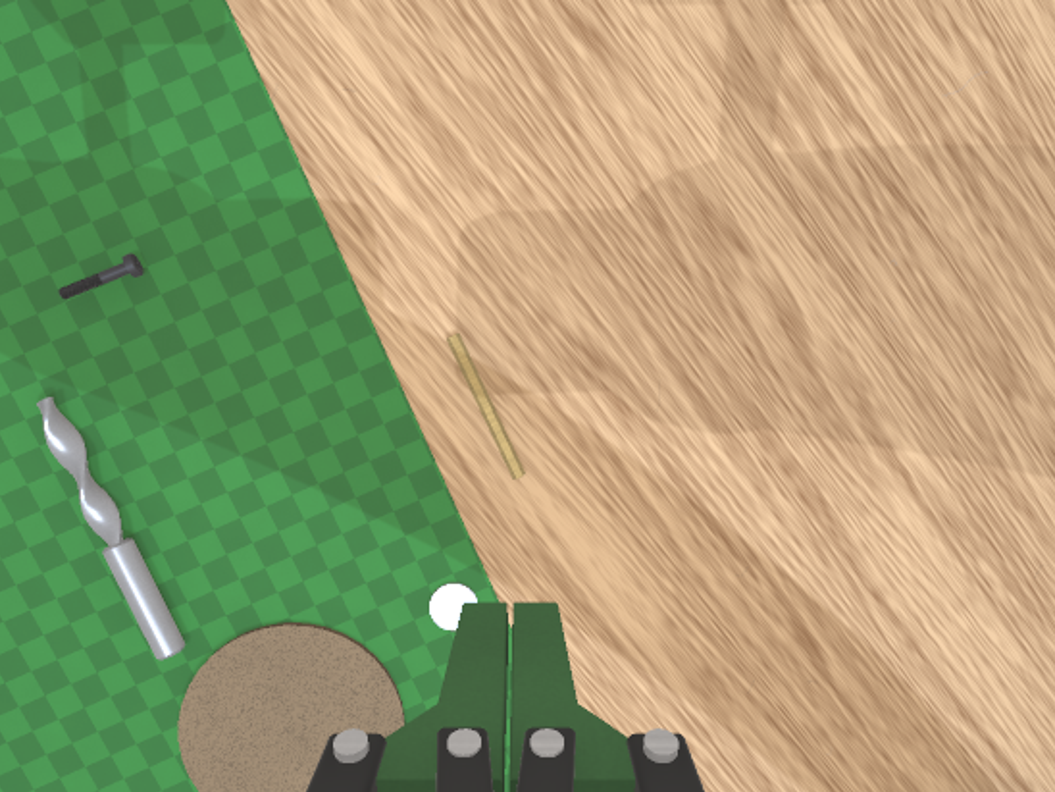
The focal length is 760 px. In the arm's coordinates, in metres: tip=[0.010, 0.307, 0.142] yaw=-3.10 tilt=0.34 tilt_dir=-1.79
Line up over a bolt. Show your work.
Bolt: at (104, 276)
Spot straight below the gripper: (477, 469)
Error right in the picture ≈ -0.152 m
Error up in the picture ≈ 0.083 m
Picture right, in the arm's axes = (cos(yaw), sin(yaw)) = (cos(-3.10), sin(-3.10)) = (-0.999, -0.042)
Picture up, in the arm's axes = (-sin(yaw), cos(yaw)) = (0.042, -0.999)
Move = error right * picture right + error up * picture up = -0.152 * (-0.999, -0.042) + 0.083 * (0.042, -0.999) = (0.155, -0.077) m
Target = tip + move = (0.010, 0.307) + (0.155, -0.077) = (0.165, 0.230) m
Distance to move = sqrt(0.155^2 + (-0.077)^2) = 0.173 m
Lined up to begin with (within 0.02 m)? 0.173 >= 0.02, so no
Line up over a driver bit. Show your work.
Driver bit: at (486, 405)
Spot straight below the gripper: (477, 469)
Error right in the picture ≈ 0.003 m
Error up in the picture ≈ 0.029 m
Picture right, in the arm's axes = (cos(yaw), sin(yaw)) = (cos(-3.10), sin(-3.10)) = (-0.999, -0.042)
Picture up, in the arm's axes = (-sin(yaw), cos(yaw)) = (0.042, -0.999)
Move = error right * picture right + error up * picture up = 0.003 * (-0.999, -0.042) + 0.029 * (0.042, -0.999) = (-0.002, -0.029) m
Target = tip + move = (0.010, 0.307) + (-0.002, -0.029) = (0.008, 0.278) m
Distance to move = sqrt((-0.002)^2 + (-0.029)^2) = 0.029 m
Lined up to begin with (within 0.02 m)? 0.029 >= 0.02, so no
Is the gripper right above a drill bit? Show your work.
Drill bit: at (110, 530)
Spot straight below the gripper: (477, 469)
Error right in the picture ≈ -0.156 m
Error up in the picture ≈ -0.022 m
Picture right, in the arm's axes = (cos(yaw), sin(yaw)) = (cos(-3.10), sin(-3.10)) = (-0.999, -0.042)
Picture up, in the arm's axes = (-sin(yaw), cos(yaw)) = (0.042, -0.999)
Move = error right * picture right + error up * picture up = -0.156 * (-0.999, -0.042) + (-0.022) * (0.042, -0.999) = (0.155, 0.029) m
Target = tip + move = (0.010, 0.307) + (0.155, 0.029) = (0.165, 0.336) m
Distance to move = sqrt(0.155^2 + 0.029^2) = 0.158 m
Lined up (within 0.02 m)? 0.158 >= 0.02, so no
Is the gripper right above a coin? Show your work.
Coin: at (449, 604)
Spot straight below the gripper: (477, 469)
Error right in the picture ≈ -0.014 m
Error up in the picture ≈ -0.060 m
Picture right, in the arm's axes = (cos(yaw), sin(yaw)) = (cos(-3.10), sin(-3.10)) = (-0.999, -0.042)
Picture up, in the arm's axes = (-sin(yaw), cos(yaw)) = (0.042, -0.999)
Move = error right * picture right + error up * picture up = -0.014 * (-0.999, -0.042) + (-0.060) * (0.042, -0.999) = (0.011, 0.061) m
Target = tip + move = (0.010, 0.307) + (0.011, 0.061) = (0.021, 0.368) m
Distance to move = sqrt(0.011^2 + 0.061^2) = 0.062 m
Lined up (within 0.02 m)? 0.062 >= 0.02, so no
